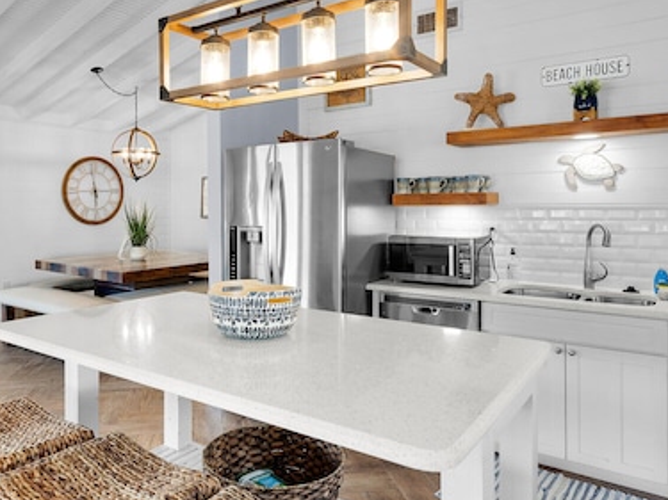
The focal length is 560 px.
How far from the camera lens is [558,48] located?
3645mm

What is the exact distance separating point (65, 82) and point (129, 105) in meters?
1.20

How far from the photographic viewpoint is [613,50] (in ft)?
11.4

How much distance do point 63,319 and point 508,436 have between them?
64.3 inches

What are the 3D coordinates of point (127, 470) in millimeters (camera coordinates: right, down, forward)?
(-530, 561, 1430)

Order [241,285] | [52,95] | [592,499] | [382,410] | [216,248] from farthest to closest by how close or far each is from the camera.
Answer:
[52,95], [216,248], [592,499], [241,285], [382,410]

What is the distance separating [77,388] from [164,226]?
272 inches

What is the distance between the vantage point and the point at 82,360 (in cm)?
166

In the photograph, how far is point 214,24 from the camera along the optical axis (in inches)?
72.3

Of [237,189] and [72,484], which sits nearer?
[72,484]

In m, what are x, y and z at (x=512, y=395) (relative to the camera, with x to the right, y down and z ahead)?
(0.43, 0.35, 1.44)

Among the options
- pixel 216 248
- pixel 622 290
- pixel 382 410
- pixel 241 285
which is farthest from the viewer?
pixel 216 248

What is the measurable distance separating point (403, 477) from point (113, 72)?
16.8 feet

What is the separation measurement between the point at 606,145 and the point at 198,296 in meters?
2.59

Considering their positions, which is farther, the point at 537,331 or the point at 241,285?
the point at 537,331

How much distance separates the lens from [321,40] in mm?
1711

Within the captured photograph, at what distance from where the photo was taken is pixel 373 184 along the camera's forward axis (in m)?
3.95

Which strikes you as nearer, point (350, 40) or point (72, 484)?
point (72, 484)

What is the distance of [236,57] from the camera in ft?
13.2

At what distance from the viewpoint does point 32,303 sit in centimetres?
507

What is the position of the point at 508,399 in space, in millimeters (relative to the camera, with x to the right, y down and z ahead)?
(409, 353, 1413)

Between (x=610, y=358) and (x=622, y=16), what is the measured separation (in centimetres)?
201

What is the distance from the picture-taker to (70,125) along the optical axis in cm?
708
